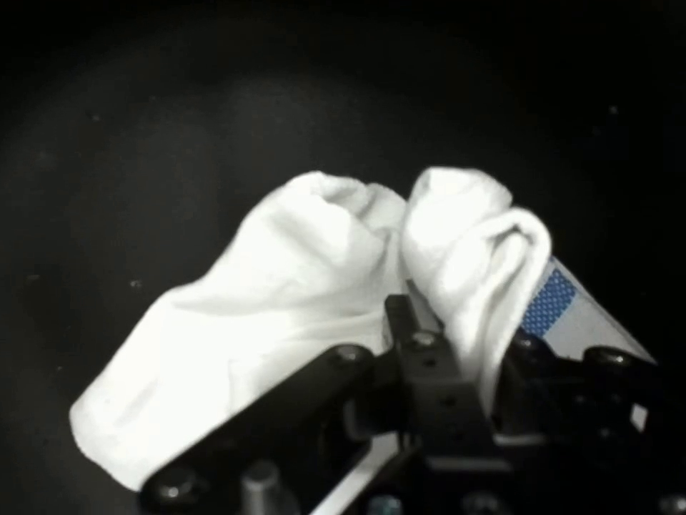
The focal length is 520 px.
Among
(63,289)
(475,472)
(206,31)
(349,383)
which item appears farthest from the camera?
(63,289)

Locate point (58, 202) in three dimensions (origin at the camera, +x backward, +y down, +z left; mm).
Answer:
(-182, -19, 99)

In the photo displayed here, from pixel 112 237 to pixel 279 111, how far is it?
2.94 inches

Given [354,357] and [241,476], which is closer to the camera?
[241,476]

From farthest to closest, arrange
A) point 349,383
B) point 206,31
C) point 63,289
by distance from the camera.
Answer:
point 63,289
point 206,31
point 349,383

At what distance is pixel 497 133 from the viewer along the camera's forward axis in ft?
0.586

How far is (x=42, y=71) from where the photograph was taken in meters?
0.164

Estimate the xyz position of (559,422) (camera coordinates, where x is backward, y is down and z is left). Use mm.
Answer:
(-96, 30, -40)

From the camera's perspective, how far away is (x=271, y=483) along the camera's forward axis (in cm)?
8.4

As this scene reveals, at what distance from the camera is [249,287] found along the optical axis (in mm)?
172

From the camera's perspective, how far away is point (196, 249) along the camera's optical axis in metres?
0.190

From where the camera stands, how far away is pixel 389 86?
174 millimetres

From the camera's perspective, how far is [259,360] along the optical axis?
6.66 inches

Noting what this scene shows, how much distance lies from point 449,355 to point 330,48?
105 mm

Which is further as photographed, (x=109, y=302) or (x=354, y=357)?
(x=109, y=302)

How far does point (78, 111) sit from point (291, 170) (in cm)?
7.2

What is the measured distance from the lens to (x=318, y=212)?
0.167 m

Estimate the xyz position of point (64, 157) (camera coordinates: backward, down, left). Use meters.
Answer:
(-0.178, -0.034, 0.094)

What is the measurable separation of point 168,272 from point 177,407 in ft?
0.159

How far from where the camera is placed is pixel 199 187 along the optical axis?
0.183 meters

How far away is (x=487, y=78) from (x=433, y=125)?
23 millimetres

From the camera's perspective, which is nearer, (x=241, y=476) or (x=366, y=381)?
(x=241, y=476)

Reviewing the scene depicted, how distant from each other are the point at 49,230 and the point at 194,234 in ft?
0.164
